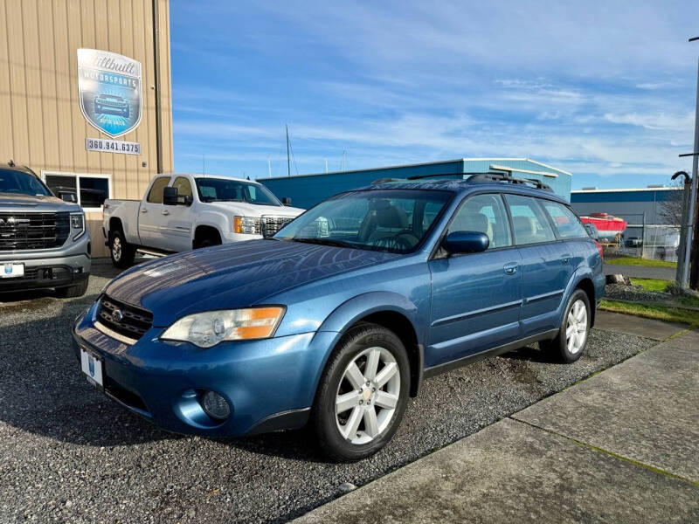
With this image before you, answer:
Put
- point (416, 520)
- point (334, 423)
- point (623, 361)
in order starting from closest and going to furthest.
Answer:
point (416, 520)
point (334, 423)
point (623, 361)

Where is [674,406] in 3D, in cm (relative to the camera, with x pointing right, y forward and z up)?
(227, 360, -101)

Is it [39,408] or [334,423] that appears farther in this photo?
[39,408]

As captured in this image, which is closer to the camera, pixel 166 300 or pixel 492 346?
pixel 166 300

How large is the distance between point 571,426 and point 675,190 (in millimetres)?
35563

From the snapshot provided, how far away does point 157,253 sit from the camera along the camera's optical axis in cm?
923

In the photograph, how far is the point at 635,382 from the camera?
161 inches

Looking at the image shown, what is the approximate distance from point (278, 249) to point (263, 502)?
5.33ft

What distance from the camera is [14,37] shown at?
11.1 metres

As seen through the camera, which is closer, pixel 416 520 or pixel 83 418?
pixel 416 520

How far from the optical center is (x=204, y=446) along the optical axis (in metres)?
2.90

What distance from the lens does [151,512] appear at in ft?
7.45

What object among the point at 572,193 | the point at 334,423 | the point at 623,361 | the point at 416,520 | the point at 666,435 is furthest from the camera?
the point at 572,193

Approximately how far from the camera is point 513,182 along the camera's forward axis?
473 cm

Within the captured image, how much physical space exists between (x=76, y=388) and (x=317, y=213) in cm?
220

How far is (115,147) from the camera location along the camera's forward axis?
41.8 ft

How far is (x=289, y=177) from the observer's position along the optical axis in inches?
1506

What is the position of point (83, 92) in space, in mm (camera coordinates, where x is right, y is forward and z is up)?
(-6277, 12148, 4010)

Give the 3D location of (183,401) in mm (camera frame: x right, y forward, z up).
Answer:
(-762, 2371, -642)

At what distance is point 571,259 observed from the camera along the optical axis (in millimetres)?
4477

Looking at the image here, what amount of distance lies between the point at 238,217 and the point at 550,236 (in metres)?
4.62

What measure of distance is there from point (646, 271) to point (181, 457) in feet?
45.6

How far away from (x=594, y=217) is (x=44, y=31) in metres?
28.8
